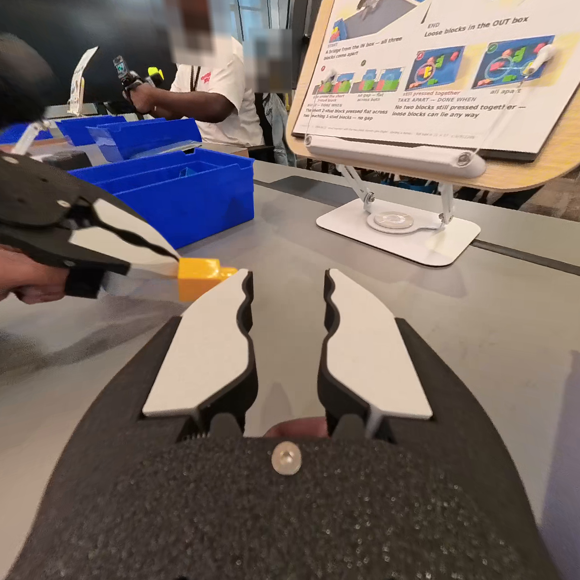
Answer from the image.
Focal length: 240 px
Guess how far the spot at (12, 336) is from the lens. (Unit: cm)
26.1 cm.
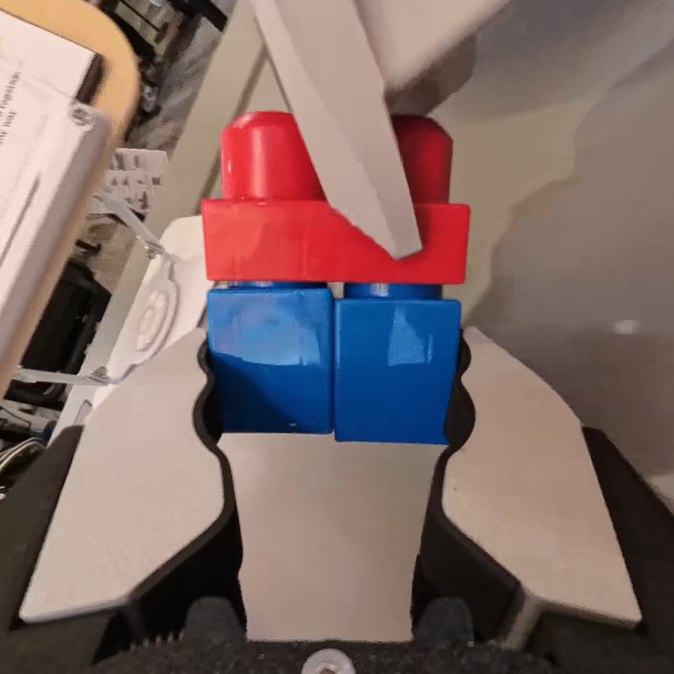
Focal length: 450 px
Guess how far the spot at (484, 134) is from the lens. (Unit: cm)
23.0 cm.
